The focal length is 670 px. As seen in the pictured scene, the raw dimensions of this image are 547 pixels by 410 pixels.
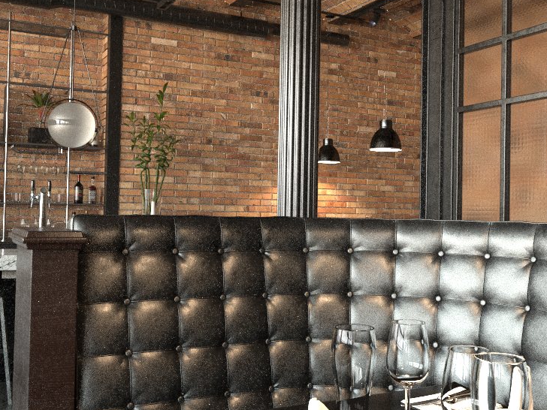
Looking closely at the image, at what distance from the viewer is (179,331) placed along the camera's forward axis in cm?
240

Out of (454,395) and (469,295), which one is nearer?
(454,395)

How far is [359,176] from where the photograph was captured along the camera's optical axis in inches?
319

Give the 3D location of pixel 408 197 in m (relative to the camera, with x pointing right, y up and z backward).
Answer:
(1.72, 0.10, -8.44)

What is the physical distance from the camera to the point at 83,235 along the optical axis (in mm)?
2319

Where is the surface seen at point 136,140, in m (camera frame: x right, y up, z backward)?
(-1.35, 0.63, -6.64)

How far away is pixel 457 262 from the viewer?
2511 millimetres

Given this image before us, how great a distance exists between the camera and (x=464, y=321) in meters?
2.45

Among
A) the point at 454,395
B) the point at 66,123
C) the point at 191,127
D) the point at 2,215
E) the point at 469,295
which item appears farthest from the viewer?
the point at 191,127

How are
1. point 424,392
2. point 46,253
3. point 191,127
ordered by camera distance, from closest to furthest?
point 424,392 < point 46,253 < point 191,127

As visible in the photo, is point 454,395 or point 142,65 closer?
point 454,395

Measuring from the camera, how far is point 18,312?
241 cm

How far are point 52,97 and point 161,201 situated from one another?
1.53m

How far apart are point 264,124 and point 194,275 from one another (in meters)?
5.22

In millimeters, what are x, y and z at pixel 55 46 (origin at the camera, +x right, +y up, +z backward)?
(-2237, 1633, -6937)

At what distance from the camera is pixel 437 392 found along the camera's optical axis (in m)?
1.75

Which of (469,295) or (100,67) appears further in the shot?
(100,67)

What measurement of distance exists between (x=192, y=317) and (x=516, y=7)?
204cm

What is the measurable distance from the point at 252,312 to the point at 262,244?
27cm

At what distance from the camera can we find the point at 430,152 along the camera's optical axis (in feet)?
11.7

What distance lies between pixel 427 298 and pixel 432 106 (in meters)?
1.38

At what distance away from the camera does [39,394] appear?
2131mm

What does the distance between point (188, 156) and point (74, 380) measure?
5.10m
